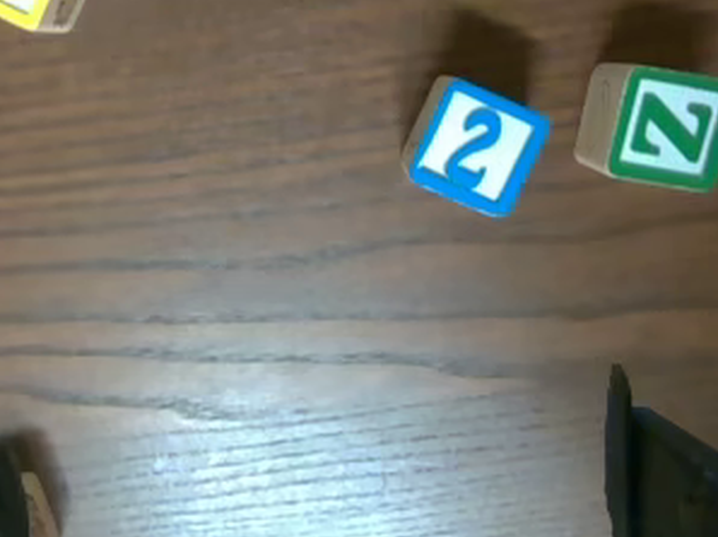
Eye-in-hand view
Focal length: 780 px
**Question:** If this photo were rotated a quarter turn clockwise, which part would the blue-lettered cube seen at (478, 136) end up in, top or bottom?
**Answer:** bottom

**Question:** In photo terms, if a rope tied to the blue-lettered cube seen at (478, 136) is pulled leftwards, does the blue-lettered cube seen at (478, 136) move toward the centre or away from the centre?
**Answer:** toward the centre

